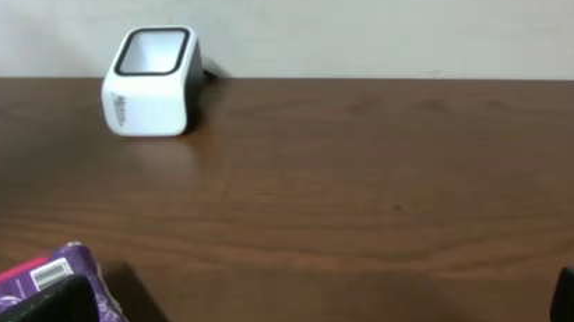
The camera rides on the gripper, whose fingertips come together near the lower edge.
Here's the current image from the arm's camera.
Query: Is the gripper going to be short of the scanner even after moving 20 cm in the direction it points? Answer yes or no.
Result: yes
Query: Which way must you shift to be aligned with the scanner: left or right? Reply in plain English.
Result: For alignment with the scanner, the direction of travel is left.
